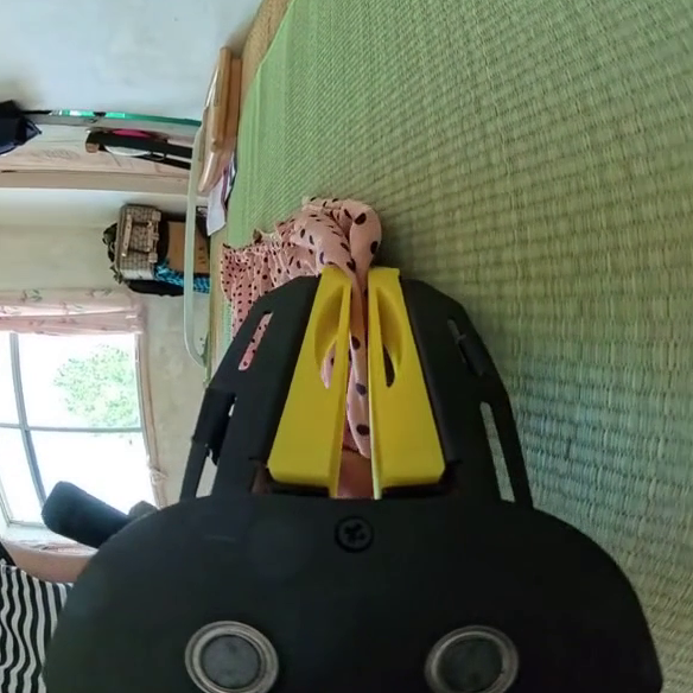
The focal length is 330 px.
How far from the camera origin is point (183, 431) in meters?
3.017

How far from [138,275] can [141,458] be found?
6.115ft

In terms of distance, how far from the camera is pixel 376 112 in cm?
20.0

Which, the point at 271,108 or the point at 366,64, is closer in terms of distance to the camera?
the point at 366,64

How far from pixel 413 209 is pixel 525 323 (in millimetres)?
97

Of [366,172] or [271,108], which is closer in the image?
[366,172]

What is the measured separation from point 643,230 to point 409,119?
6.03 inches

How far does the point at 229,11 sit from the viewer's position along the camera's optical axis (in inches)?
20.70

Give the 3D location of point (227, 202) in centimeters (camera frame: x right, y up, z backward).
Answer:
(-32.7, 37.4, -80.3)

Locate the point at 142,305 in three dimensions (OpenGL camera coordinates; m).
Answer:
(-1.798, 0.289, -2.629)

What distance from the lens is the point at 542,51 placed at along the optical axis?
0.286 feet

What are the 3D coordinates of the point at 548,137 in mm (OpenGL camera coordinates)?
(83, 80, -100)

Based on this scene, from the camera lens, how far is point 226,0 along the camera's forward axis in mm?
486

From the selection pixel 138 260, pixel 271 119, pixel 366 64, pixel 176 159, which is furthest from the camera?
pixel 138 260

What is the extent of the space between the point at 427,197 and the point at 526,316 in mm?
88

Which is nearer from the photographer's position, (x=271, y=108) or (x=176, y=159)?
(x=271, y=108)

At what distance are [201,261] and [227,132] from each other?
1.802 metres

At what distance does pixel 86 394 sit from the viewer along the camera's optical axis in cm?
261.2

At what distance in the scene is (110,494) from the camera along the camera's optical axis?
2836 mm

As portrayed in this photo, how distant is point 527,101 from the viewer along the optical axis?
0.103 metres

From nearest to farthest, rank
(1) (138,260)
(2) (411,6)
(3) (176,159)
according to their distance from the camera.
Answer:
(2) (411,6)
(3) (176,159)
(1) (138,260)

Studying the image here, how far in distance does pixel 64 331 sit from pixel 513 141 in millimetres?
3305

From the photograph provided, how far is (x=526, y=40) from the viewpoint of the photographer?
92 mm
